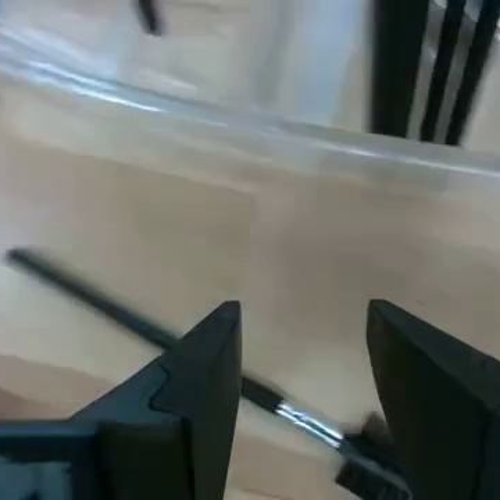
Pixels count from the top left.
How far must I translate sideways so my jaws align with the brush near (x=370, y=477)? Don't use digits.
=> Right: two centimetres
